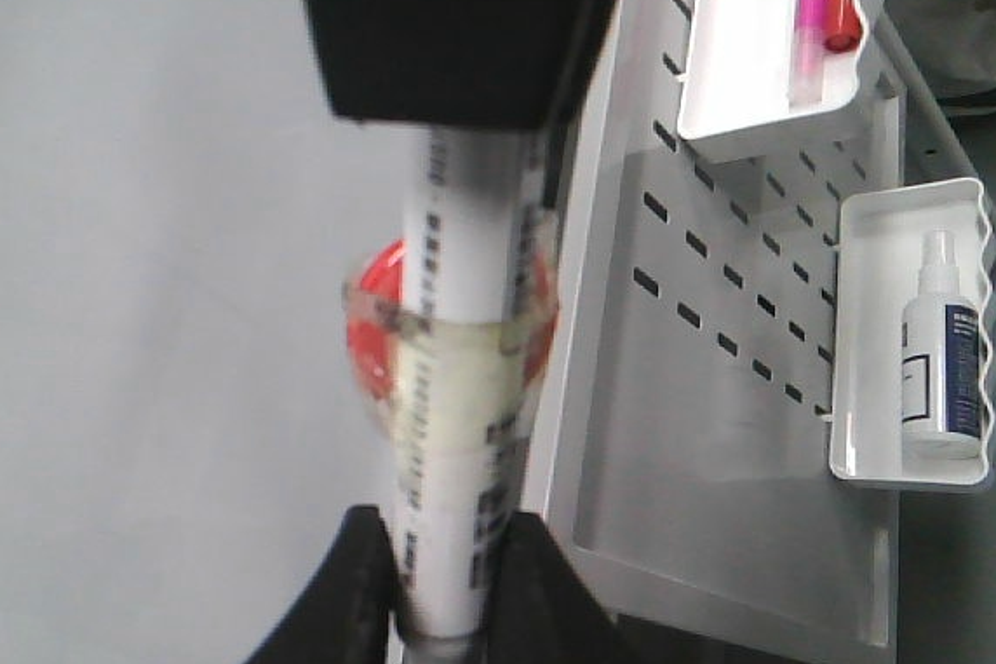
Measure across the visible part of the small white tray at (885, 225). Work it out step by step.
True size ≈ 19.3 cm
Edges: (911, 489), (926, 184)
Size in pixels = √((926 − 911)² + (489 − 184)²) = 305 px
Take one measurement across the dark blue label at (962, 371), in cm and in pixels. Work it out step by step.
True size ≈ 7.5 cm
Edges: (962, 305), (962, 433)
Size in pixels = 433 − 305 = 128 px
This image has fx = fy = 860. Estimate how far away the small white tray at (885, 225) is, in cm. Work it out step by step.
Depth = focal length × true size ÷ size in pixels = 860 × 19.3 ÷ 305 = 54.4 cm
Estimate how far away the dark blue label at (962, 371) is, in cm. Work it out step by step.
Depth = focal length × true size ÷ size in pixels = 860 × 7.5 ÷ 128 = 50.4 cm
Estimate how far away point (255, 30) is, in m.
0.25
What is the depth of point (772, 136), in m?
0.40
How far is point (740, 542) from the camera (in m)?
0.43
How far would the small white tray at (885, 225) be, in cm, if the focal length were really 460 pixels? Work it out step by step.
Depth = focal length × true size ÷ size in pixels = 460 × 19.3 ÷ 305 = 29.1 cm
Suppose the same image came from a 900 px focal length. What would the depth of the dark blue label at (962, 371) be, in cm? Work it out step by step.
Depth = focal length × true size ÷ size in pixels = 900 × 7.5 ÷ 128 = 52.7 cm
